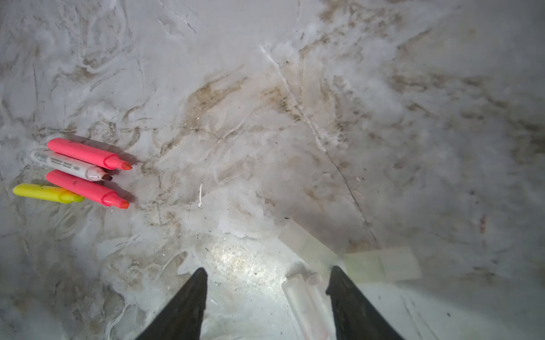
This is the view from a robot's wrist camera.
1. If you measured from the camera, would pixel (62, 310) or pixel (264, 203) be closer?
pixel (264, 203)
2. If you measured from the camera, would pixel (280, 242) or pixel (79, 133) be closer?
pixel (280, 242)
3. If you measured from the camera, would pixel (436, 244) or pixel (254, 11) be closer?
pixel (436, 244)
